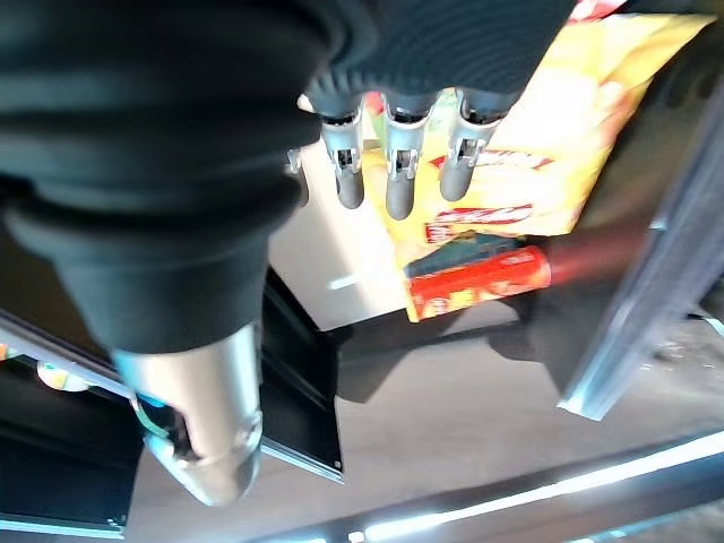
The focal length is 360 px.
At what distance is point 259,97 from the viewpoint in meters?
0.051

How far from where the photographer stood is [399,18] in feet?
0.211

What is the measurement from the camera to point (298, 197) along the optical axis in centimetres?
6.6

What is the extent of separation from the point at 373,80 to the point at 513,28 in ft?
0.094

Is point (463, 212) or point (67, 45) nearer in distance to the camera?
point (67, 45)

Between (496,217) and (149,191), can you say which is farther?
(496,217)

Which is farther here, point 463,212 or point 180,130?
point 463,212

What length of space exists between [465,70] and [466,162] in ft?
0.273

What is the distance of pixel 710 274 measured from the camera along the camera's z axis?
229mm

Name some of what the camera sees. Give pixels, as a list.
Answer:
- yellow bag (544, 157)
- red can (482, 283)

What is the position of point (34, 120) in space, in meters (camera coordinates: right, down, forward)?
(-0.036, -0.020, 0.041)

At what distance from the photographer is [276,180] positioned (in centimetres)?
6.1

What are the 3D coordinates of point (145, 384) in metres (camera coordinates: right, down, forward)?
(-0.038, 0.018, 0.068)

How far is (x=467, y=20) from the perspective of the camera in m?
0.066

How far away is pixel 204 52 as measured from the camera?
1.68 inches

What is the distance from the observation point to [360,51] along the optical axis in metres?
0.066

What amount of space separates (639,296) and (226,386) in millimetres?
309
